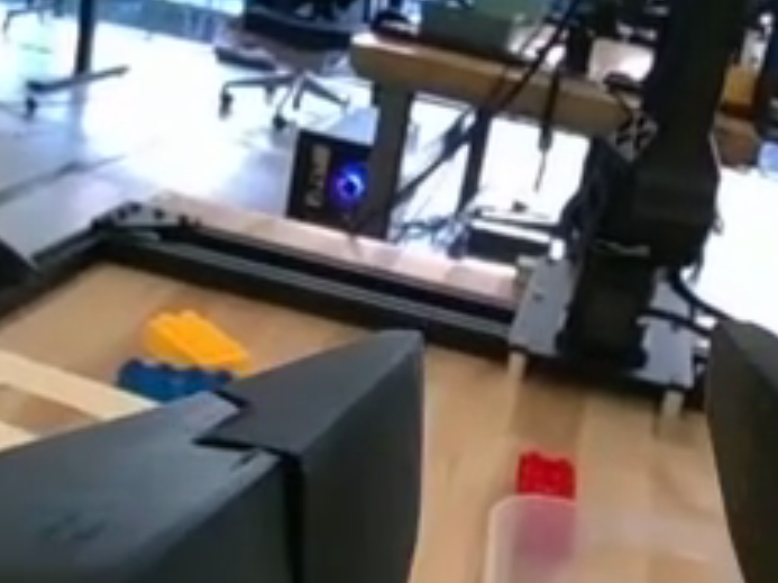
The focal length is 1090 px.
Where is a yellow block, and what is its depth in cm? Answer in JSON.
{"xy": [180, 342], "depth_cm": 65.7}
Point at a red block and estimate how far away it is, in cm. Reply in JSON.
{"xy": [540, 473], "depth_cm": 59.3}
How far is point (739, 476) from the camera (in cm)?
9.5
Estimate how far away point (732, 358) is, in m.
0.098
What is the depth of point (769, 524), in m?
0.089
